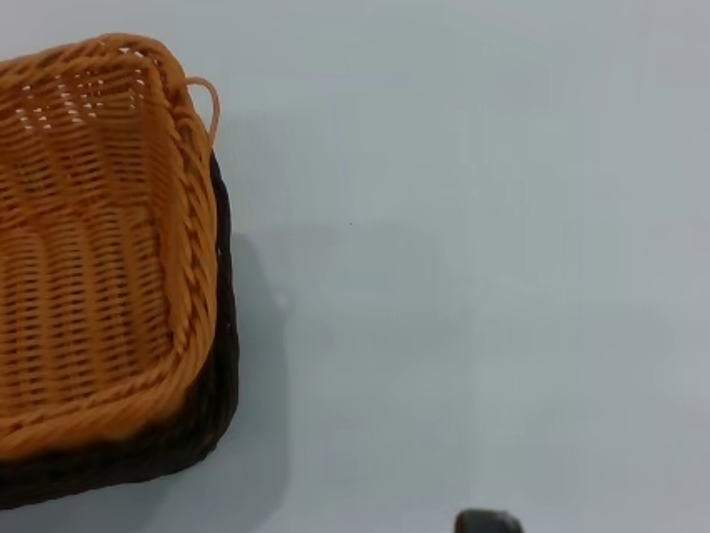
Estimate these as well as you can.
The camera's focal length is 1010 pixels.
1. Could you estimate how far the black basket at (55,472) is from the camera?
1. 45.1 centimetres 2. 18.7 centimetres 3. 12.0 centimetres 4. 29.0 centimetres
1
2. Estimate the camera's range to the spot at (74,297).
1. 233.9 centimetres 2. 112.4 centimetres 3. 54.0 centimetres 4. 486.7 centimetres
3
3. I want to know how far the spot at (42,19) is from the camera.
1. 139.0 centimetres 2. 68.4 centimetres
2
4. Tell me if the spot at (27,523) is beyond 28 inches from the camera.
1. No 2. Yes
1
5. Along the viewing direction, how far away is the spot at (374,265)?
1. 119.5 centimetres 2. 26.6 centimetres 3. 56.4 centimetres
3
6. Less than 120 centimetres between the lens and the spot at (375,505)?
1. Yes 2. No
1
